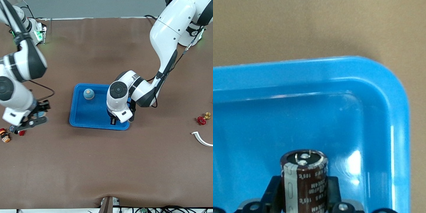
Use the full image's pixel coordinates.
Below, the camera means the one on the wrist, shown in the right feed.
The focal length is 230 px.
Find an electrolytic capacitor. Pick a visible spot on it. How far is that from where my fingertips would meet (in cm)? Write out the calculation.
Where the fingertips would meet: pixel (304, 197), depth ≈ 16.4 cm
Electrolytic capacitor: pixel (304, 194), depth ≈ 13.7 cm
Forward = object depth − fingertip depth = 13.7 − 16.4 = -2.7 cm
Right of the fingertips ≈ 0.2 cm
Down from the fingertips ≈ -1.2 cm
Distance = √(forward² + right² + down²) = √((-2.7)² + 0.2² + (-1.2)²) = 3.0 cm
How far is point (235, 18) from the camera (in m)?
0.160
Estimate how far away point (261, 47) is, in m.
0.163
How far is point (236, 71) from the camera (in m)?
0.134
